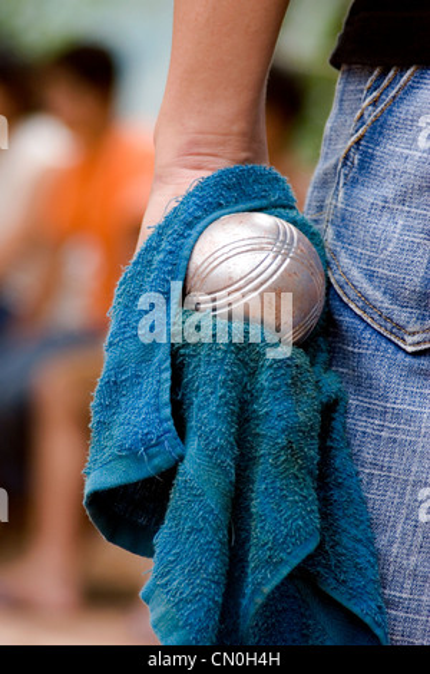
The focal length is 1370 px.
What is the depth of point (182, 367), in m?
0.724
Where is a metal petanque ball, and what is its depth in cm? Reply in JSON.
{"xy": [257, 271], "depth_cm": 71.6}
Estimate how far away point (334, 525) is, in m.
0.746
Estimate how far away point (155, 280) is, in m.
0.734
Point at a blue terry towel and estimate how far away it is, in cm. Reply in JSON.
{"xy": [231, 459], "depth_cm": 70.6}
